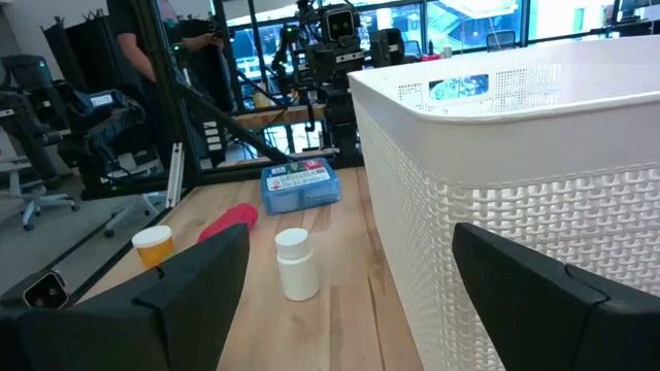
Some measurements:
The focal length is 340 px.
> Suppose the white cap at (155, 235) was the goal and the gripper had been traveling to the left as the camera sees it. Has it stopped short or overshot?
[A] overshot
[B] stopped short
B
> Quick one, camera's view: which side of the white cap at (155, 235) is closer to the gripper, right or left?
[A] right
[B] left
A
> Suppose the white bottle at (299, 274) was the goal and the gripper had been traveling to the left as the camera sees it. Has it stopped short or overshot?
[A] stopped short
[B] overshot
A
